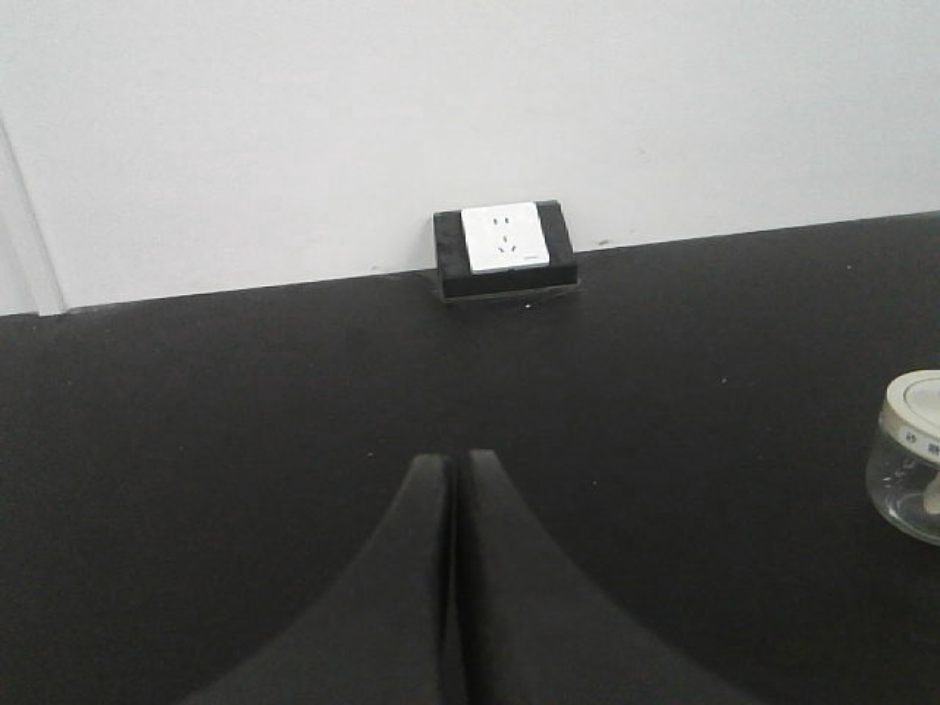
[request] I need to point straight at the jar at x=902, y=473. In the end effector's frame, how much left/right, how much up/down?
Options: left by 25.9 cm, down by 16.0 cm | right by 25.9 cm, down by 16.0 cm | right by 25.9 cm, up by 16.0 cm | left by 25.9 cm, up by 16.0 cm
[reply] right by 25.9 cm, down by 16.0 cm
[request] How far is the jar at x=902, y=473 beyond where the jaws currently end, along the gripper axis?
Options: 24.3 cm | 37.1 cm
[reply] 24.3 cm
